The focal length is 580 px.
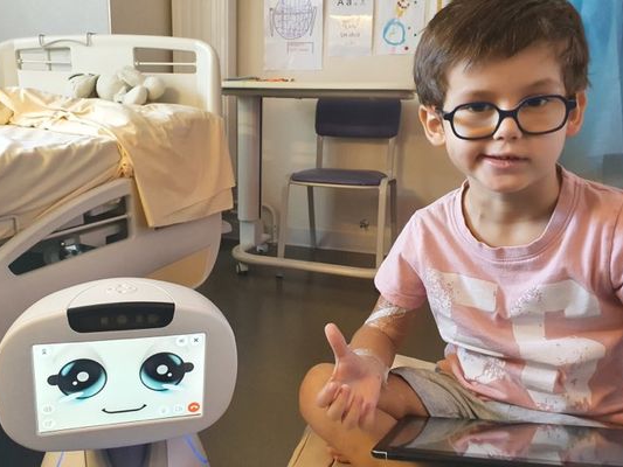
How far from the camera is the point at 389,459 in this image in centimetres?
56

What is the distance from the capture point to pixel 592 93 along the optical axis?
1.17 m

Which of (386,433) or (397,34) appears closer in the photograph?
(386,433)

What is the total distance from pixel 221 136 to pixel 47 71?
68 cm

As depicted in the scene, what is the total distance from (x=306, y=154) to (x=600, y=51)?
1.45 m

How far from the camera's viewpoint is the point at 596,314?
0.63 metres

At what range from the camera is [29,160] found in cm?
97

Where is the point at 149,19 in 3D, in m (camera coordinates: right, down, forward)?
(-0.65, -0.86, 2.31)

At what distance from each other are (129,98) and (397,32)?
115 cm

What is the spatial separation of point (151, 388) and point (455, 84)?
1.44ft

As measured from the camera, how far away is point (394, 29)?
2.25 meters

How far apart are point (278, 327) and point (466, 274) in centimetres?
93

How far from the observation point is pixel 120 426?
0.54 meters

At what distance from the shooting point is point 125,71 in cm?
165

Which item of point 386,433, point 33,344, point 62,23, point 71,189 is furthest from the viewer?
point 62,23

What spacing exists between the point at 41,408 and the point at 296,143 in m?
2.04

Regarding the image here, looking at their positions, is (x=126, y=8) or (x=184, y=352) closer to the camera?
(x=184, y=352)

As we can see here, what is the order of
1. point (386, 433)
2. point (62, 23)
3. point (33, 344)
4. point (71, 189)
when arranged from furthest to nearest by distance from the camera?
point (62, 23)
point (71, 189)
point (386, 433)
point (33, 344)

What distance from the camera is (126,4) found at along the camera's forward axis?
7.00 feet

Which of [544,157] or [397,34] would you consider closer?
[544,157]

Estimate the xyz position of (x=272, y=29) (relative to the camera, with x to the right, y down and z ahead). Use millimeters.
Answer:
(-160, -844, 2398)

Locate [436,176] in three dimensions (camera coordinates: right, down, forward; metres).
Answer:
(0.50, -0.23, 2.32)

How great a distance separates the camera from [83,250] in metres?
1.16
